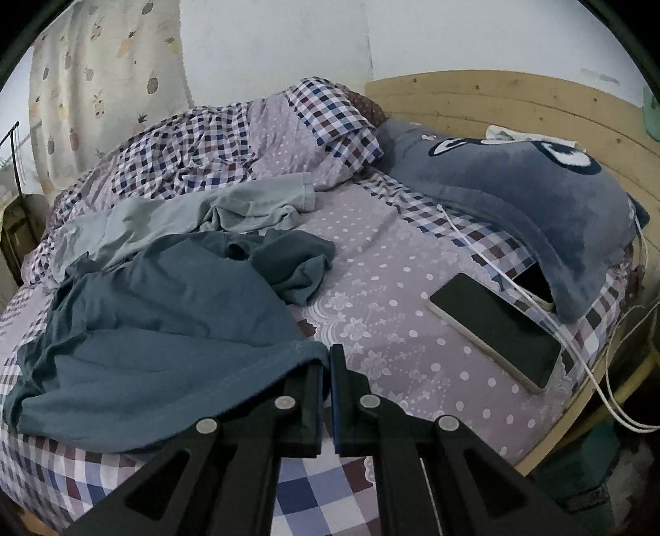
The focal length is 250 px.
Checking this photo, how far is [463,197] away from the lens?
0.391 meters

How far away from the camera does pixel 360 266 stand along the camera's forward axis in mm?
314

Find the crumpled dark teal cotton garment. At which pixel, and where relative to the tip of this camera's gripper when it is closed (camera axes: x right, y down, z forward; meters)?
(165, 330), offset (-0.180, 0.013, 0.112)

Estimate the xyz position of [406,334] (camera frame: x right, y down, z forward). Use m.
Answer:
(0.075, 0.045, 0.227)

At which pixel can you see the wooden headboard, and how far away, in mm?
[495, 103], 489 mm

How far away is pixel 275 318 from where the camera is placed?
24.1cm

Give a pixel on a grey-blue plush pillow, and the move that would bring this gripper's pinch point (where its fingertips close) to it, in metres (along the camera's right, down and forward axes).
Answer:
[516, 198], offset (0.272, -0.163, 0.144)

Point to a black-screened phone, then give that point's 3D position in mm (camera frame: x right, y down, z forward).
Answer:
(495,330), at (175, 45, 217)

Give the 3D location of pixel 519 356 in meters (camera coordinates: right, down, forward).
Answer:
(0.190, 0.068, 0.189)

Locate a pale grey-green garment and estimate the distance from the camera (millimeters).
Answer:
(231, 206), 473 millimeters

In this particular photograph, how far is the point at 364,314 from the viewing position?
0.247m

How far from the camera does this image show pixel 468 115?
0.614 meters

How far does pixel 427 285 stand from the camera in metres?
0.278

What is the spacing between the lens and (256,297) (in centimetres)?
25.4

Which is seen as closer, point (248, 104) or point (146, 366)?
point (146, 366)

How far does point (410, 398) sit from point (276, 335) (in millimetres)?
131

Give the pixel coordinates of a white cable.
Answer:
(588, 373)

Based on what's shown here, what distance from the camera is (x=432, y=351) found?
21.2 centimetres

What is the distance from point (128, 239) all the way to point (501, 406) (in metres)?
0.726

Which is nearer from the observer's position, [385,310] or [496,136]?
[385,310]

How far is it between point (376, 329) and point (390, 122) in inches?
36.96

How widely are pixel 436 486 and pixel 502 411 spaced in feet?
0.562

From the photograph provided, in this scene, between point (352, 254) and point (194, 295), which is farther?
point (352, 254)
